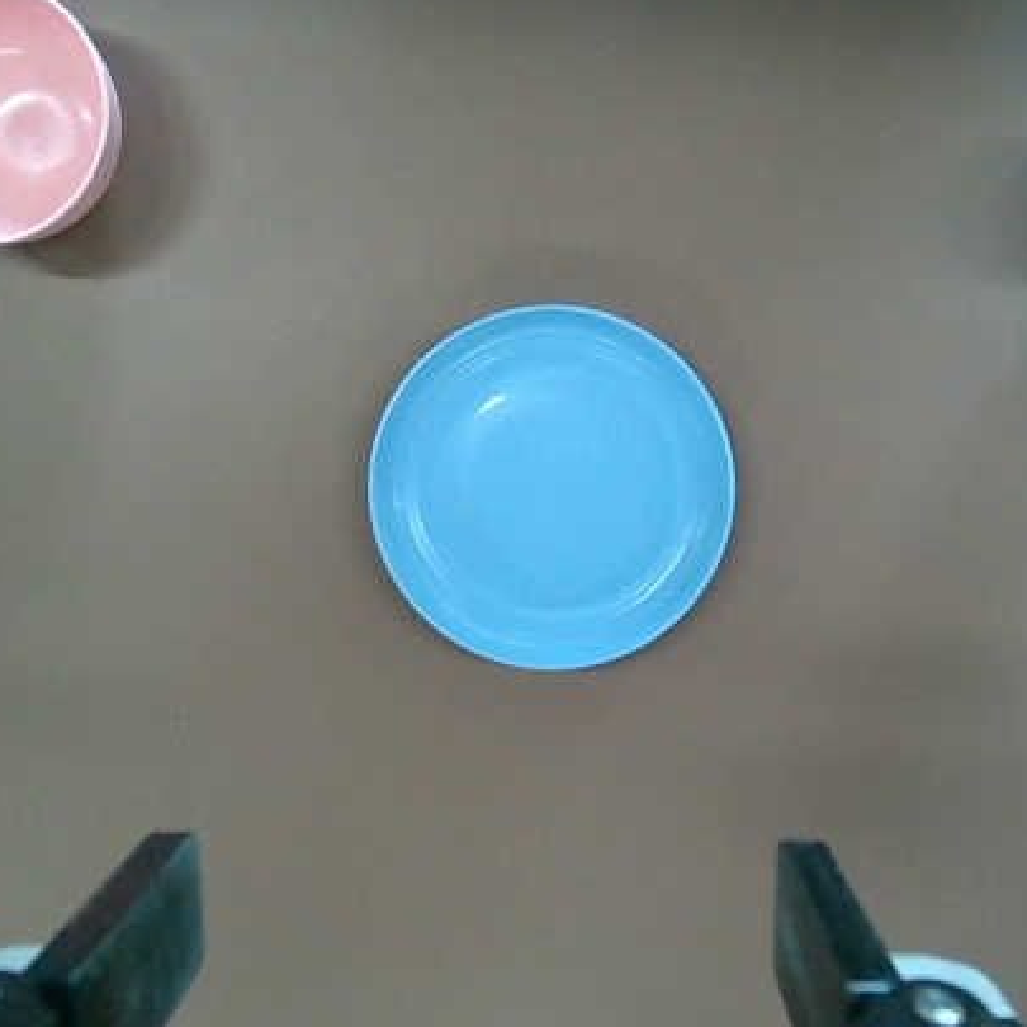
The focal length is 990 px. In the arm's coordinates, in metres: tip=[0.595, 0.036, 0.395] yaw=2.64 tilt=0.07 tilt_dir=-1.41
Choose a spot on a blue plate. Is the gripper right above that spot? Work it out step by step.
Blue plate: pixel (551, 488)
Spot straight below the gripper: (565, 567)
Gap right in the image ≈ -0.008 m
Gap up in the image ≈ 0.045 m
Image right, in the arm's axes = (cos(yaw), sin(yaw)) = (cos(2.64), sin(2.64)) = (-0.877, 0.481)
Image up, in the arm's axes = (-sin(yaw), cos(yaw)) = (-0.481, -0.877)
Move = gap right × image right + gap up × image up = -0.008 × (-0.877, 0.481) + 0.045 × (-0.481, -0.877) = (-0.015, -0.043) m
New position = tip + move = (0.595, 0.036) + (-0.015, -0.043) = (0.580, -0.007) m
Length of the move = √((-0.015)² + (-0.043)²) = 0.046 m
Lined up (within 0.02 m)? 0.046 ≥ 0.02, so no
